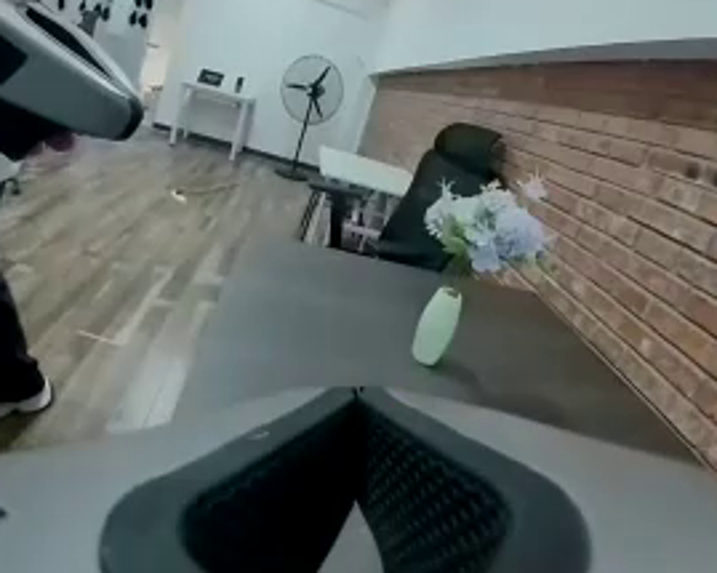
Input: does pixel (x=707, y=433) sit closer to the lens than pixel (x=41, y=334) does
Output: Yes.
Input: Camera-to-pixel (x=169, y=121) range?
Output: 4.32 metres.
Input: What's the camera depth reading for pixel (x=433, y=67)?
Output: 2.16 metres.
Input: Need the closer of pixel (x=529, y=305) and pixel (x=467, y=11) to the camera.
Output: Pixel (x=529, y=305).
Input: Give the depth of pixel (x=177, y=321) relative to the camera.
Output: 1.72 metres.
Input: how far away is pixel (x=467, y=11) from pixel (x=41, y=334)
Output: 2.33 metres.
